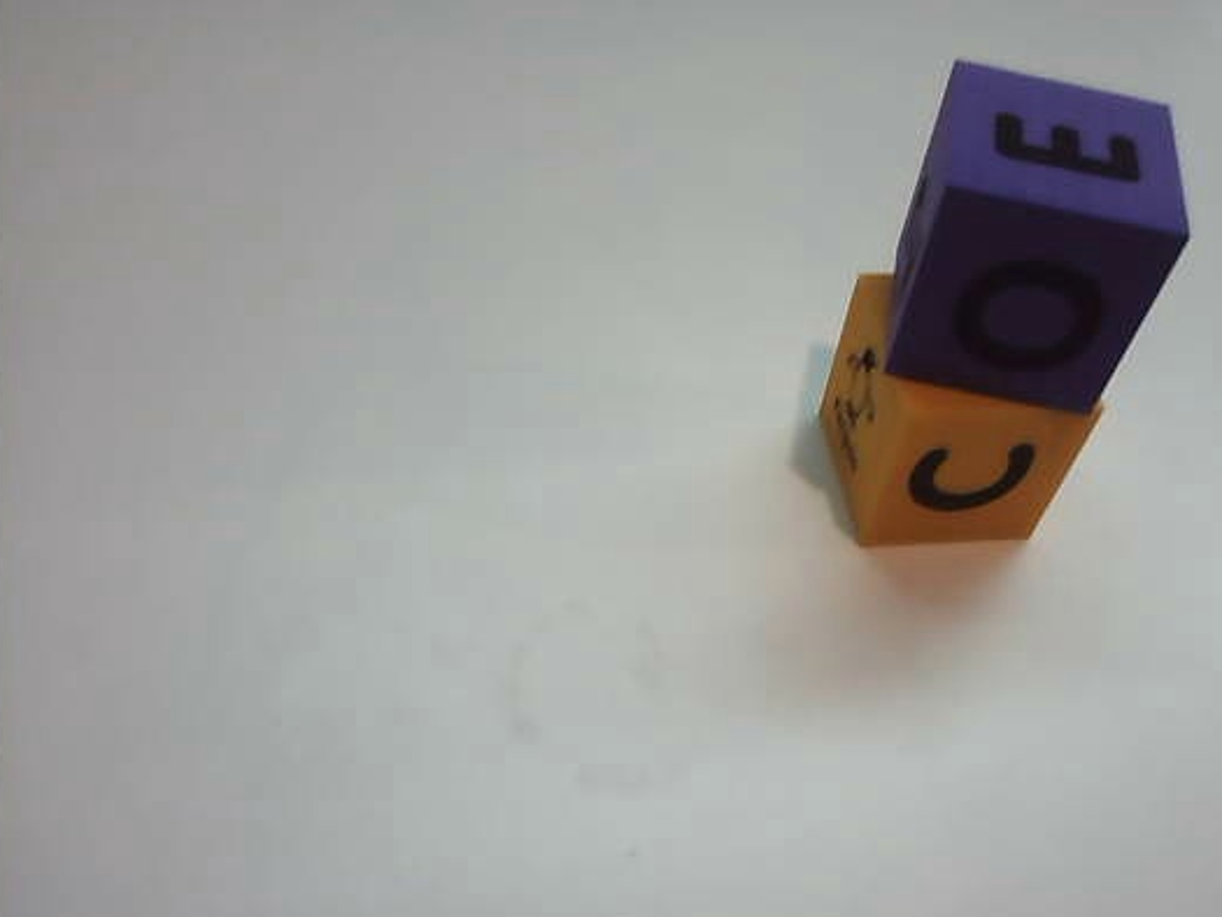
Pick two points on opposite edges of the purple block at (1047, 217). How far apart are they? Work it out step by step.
Real size ≈ 6.9 cm
Opposite edges: (1009, 396), (1076, 86)
Apparent size = sqrt((1076 - 1009)^2 + (396 - 86)^2) = 317 px
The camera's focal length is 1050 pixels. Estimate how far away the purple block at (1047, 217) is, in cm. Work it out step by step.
Distance from the camera = focal length * real size / apparent size = 1050 * 6.9 / 317 = 22.9 cm
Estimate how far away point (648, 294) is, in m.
0.33
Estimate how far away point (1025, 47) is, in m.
0.47
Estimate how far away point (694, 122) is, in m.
0.40
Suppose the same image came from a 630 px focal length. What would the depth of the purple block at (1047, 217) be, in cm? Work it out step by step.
Distance from the camera = focal length * real size / apparent size = 630 * 6.9 / 317 = 13.7 cm
